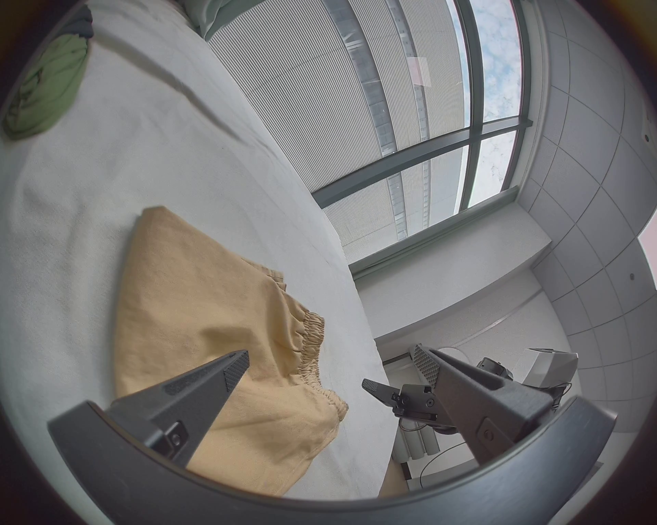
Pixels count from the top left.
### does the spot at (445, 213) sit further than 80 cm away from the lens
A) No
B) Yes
B)

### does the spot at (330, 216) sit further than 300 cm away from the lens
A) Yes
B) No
B)

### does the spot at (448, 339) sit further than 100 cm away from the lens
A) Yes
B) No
A)

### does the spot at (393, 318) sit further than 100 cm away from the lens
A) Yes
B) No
A)

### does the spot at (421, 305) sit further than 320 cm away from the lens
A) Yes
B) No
B)

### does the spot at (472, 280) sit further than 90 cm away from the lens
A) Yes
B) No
A)

